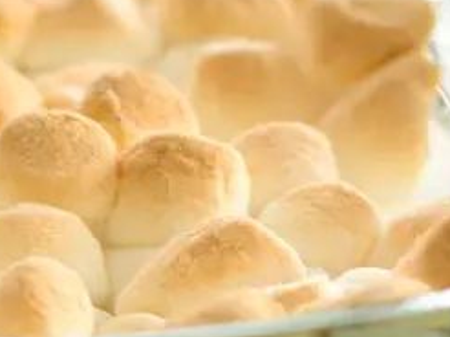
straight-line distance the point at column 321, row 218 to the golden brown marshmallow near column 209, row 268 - 1.6 centimeters
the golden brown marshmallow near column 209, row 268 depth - 33.2 centimeters
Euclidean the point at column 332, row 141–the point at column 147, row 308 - 3.9 centimeters
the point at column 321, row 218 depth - 34.3 centimeters
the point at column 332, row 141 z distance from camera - 36.4 centimeters
